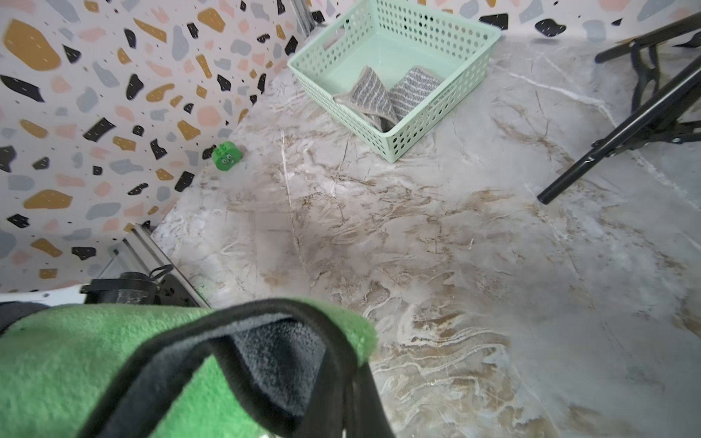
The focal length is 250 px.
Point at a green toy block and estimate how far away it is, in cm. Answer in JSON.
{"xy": [227, 156], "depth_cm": 56.3}
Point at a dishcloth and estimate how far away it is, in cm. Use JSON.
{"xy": [76, 360], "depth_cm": 13.0}
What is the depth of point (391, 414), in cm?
30.0
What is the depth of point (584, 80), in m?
0.396
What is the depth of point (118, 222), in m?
0.585
